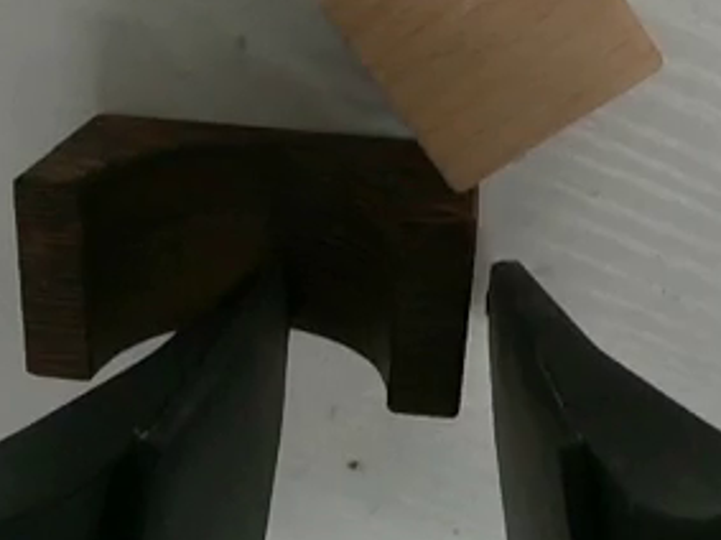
The distance from the camera to point (594, 459) is 3.0 inches.
The picture puts the dark brown block at (240, 250) at a depth of 5.8 inches.
The z-distance from the camera to point (179, 388) is 3.9 inches.
Looking at point (676, 217) and the pale tan cube at (492, 54), the camera sits closer to the pale tan cube at (492, 54).
Seen from the camera, of point (592, 370) and point (123, 16) the further one is point (123, 16).
The camera is separated from point (470, 126) by 4.7 inches.
